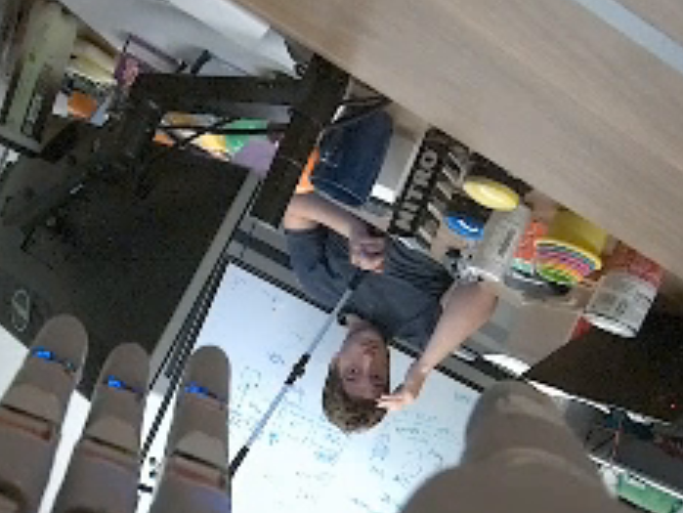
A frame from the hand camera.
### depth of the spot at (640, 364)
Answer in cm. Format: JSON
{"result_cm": 100.3}

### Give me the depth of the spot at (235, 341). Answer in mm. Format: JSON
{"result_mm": 2107}

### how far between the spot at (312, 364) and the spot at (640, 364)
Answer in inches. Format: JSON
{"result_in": 52.7}

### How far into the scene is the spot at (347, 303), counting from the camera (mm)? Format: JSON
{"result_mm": 2027}

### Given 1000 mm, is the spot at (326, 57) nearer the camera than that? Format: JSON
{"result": true}

